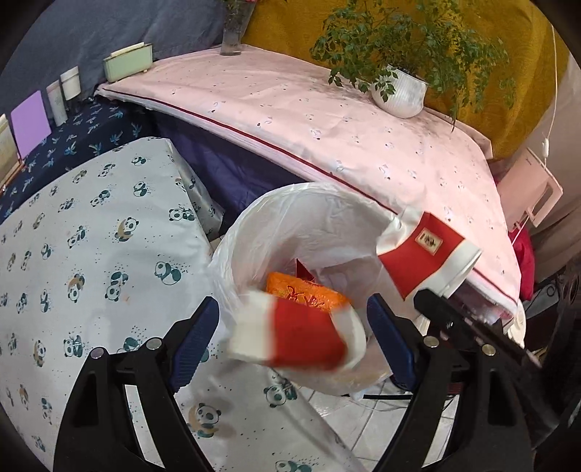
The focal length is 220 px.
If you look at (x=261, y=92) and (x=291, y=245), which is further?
(x=261, y=92)

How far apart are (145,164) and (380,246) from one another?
350mm

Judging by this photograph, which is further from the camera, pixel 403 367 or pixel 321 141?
pixel 321 141

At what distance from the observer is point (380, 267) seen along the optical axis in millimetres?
312

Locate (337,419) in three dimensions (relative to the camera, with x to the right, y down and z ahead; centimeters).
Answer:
(18.8, 74.2, 66.1)

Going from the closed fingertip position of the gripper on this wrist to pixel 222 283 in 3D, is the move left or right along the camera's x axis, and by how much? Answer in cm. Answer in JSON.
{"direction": "left", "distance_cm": 6.0}

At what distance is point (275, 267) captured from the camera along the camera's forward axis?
0.385m

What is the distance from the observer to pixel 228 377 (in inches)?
6.13

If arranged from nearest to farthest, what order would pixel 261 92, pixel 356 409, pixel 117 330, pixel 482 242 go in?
pixel 117 330
pixel 482 242
pixel 261 92
pixel 356 409

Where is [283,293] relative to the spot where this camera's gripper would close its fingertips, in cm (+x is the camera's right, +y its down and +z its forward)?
(-1.3, 6.0, 22.5)

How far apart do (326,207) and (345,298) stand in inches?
5.96

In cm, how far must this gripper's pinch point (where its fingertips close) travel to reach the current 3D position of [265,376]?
9.4

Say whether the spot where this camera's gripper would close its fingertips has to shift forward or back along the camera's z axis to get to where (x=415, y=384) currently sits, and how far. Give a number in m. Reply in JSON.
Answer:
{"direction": "back", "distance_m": 0.075}

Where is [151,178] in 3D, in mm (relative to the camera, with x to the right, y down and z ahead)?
(-204, -84, 273)

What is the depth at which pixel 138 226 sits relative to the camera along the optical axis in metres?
0.223

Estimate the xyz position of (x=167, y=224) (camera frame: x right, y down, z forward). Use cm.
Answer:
(-14.4, -1.3, 23.3)

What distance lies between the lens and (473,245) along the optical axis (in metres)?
0.134

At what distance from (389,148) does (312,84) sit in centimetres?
33.0

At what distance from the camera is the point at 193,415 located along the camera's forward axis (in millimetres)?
129

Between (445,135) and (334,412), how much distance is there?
1091mm

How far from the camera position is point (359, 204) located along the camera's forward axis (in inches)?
11.57

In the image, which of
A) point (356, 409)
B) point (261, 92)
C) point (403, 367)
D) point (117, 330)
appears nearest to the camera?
point (403, 367)

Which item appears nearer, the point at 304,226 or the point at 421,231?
the point at 421,231

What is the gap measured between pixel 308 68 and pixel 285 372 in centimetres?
90.4

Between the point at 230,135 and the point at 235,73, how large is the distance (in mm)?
366

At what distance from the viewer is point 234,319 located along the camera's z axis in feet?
0.572

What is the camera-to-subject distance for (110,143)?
47.1 centimetres
